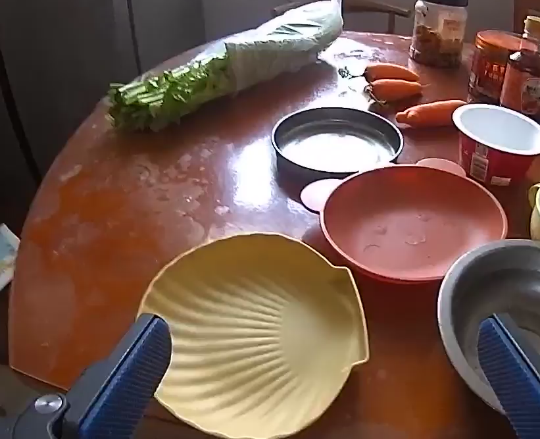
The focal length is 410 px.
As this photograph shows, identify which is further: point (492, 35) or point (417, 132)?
point (492, 35)

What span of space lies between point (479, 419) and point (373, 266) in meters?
0.137

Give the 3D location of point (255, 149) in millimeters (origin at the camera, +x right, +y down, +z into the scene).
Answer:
(-17, -76, 441)

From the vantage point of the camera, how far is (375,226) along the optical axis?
0.330 metres

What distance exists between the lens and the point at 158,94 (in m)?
0.469

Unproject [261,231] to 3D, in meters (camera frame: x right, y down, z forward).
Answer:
(-0.007, 0.010, 0.341)

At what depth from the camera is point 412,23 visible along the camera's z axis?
4.226 ft

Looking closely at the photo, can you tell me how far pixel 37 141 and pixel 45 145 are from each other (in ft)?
0.118

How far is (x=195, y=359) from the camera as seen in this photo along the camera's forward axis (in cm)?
24.4

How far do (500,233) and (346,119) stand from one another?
9.57 inches

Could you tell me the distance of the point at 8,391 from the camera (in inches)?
38.35

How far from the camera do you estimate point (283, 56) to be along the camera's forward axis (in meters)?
0.559

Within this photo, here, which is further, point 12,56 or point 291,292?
point 12,56

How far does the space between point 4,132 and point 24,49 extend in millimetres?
350

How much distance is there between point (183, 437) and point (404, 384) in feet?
0.468

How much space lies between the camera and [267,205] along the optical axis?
367 millimetres

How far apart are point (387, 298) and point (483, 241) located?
0.095 metres

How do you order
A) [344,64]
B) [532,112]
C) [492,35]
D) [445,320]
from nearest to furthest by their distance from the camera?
[445,320] → [532,112] → [492,35] → [344,64]

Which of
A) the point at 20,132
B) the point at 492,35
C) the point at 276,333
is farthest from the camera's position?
the point at 20,132

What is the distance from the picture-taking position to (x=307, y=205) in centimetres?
32.0

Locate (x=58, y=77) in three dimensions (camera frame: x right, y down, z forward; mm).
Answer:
(-625, -393, 1003)

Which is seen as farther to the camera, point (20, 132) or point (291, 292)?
point (20, 132)

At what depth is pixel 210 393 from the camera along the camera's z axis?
22.4 cm
